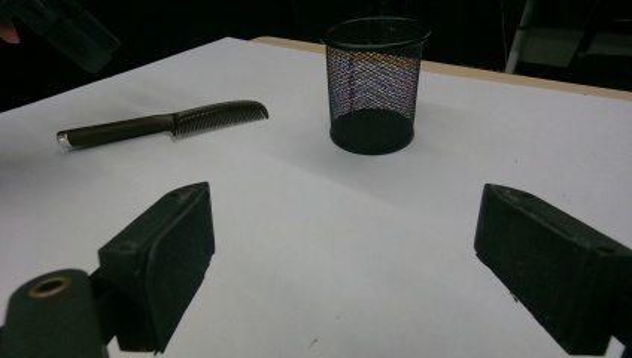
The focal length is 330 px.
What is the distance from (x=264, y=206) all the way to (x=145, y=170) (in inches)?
5.25

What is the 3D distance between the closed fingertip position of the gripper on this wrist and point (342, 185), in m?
0.155

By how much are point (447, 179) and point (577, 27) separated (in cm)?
178.2

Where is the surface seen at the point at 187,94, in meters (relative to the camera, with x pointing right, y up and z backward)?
(-0.175, 0.114, -0.441)

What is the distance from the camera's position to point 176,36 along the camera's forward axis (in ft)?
4.259

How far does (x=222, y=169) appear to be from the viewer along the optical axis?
0.298 meters

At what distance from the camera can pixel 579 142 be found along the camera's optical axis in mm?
288

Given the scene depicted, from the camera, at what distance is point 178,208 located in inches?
2.98

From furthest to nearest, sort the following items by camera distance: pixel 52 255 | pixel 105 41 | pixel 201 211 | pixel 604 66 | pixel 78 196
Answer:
1. pixel 604 66
2. pixel 105 41
3. pixel 78 196
4. pixel 52 255
5. pixel 201 211

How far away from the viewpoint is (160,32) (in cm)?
123.5

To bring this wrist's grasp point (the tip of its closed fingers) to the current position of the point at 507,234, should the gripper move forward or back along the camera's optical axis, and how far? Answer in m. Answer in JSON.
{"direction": "back", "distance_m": 0.029}

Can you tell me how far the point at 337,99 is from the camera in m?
0.281

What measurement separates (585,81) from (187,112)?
102.2cm

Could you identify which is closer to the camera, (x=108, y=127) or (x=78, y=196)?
(x=78, y=196)

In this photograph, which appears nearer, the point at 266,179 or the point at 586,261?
the point at 586,261

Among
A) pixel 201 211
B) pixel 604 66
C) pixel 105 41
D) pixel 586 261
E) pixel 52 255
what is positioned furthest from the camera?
pixel 604 66

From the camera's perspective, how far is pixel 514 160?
27.6 centimetres

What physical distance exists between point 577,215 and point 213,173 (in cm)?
28.4

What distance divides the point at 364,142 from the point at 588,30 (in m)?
0.823

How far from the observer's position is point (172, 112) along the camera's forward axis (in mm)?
399

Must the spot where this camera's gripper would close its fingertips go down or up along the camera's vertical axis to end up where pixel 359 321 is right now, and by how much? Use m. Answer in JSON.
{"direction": "down", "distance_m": 0.072}

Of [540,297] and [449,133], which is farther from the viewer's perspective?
[449,133]

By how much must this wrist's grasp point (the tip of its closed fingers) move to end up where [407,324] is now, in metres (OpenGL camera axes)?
(0.041, -0.072, -0.061)

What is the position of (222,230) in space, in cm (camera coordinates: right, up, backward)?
(-6.8, -3.8, -23.8)

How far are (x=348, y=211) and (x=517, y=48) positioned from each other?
1.595 metres

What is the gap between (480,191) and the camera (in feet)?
0.817

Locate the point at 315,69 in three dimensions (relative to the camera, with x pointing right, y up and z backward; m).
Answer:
(0.000, 0.162, -0.480)
